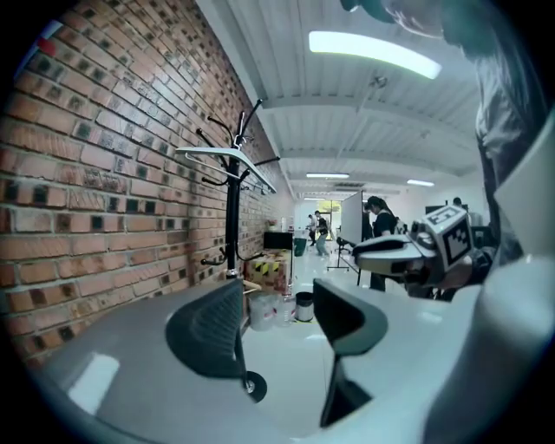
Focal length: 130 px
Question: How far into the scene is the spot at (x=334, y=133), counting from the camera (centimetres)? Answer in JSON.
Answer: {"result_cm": 215}

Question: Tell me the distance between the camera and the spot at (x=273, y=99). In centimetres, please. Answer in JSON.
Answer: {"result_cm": 145}

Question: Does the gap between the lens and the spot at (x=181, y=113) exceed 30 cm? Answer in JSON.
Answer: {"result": true}

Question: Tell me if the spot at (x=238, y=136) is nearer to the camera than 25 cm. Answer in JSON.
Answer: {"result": false}

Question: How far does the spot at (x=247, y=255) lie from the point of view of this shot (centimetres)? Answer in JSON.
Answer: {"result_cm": 124}

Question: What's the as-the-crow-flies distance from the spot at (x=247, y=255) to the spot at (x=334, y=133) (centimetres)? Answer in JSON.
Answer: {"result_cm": 260}

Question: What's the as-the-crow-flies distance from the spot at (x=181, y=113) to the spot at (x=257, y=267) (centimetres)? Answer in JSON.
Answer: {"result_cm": 119}

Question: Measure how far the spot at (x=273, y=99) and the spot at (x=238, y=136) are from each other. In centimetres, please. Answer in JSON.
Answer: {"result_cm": 163}

